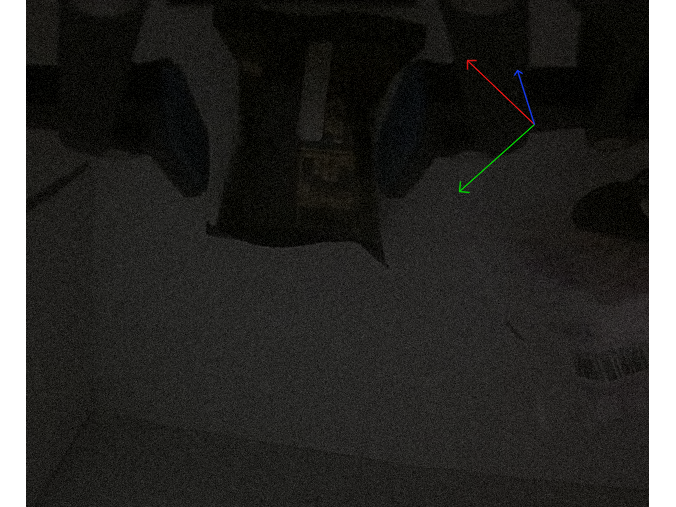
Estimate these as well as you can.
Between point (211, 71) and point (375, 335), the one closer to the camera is point (211, 71).
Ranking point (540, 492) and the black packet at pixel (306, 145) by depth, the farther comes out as point (540, 492).
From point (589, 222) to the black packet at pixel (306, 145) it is 7.9 centimetres.
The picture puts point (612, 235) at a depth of 15.7 centimetres.
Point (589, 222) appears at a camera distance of 16.7 centimetres.
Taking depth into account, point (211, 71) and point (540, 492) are 19.1 centimetres apart.
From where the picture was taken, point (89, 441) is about 21.6 centimetres away.
